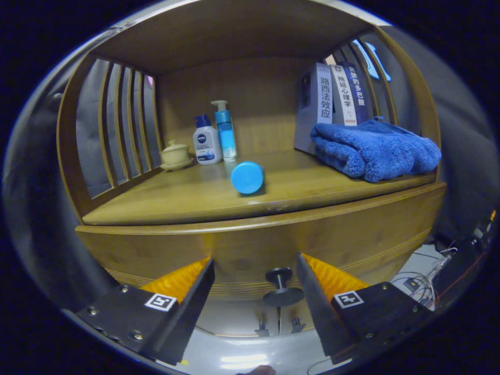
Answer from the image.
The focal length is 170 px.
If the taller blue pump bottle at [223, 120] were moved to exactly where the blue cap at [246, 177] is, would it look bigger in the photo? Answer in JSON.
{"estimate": "yes"}
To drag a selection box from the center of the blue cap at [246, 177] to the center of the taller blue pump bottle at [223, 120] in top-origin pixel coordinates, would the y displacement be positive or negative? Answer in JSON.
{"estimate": "negative"}
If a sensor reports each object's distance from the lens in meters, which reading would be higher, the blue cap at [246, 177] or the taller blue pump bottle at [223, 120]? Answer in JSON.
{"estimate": "the taller blue pump bottle"}
